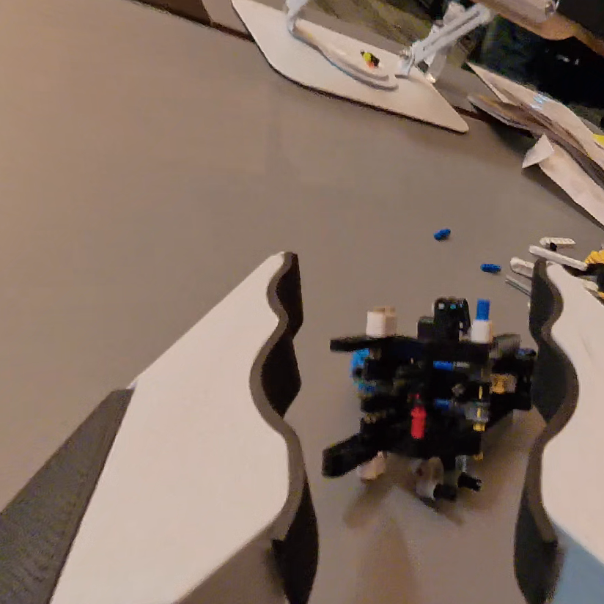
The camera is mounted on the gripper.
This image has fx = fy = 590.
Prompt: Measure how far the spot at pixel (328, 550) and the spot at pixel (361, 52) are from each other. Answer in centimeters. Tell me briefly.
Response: From the spot at pixel (328, 550) to the spot at pixel (361, 52) it is 52.9 cm.

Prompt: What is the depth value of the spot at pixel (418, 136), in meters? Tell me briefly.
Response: Looking through the camera, the spot at pixel (418, 136) is about 0.541 m away.

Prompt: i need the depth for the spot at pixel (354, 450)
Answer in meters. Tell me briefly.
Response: The range from the camera to the spot at pixel (354, 450) is 0.204 m.

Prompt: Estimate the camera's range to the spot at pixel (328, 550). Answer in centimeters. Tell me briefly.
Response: The camera is separated from the spot at pixel (328, 550) by 20.2 cm.

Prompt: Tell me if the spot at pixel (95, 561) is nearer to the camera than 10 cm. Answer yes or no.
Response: yes

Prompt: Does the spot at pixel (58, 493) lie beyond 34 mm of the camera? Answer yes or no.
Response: yes

